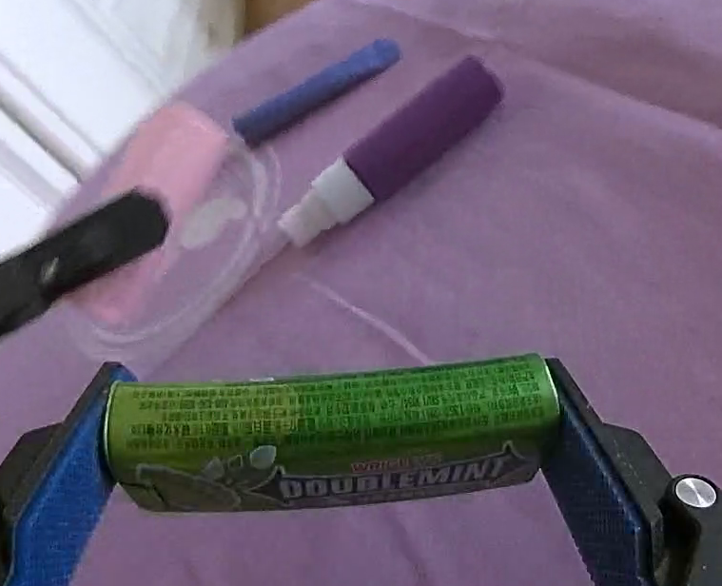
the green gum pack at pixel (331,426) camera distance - 10 centimetres.
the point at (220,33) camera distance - 166 centimetres.
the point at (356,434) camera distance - 10 centimetres.
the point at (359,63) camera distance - 30 centimetres.
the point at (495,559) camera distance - 15 centimetres.
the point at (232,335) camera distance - 27 centimetres.
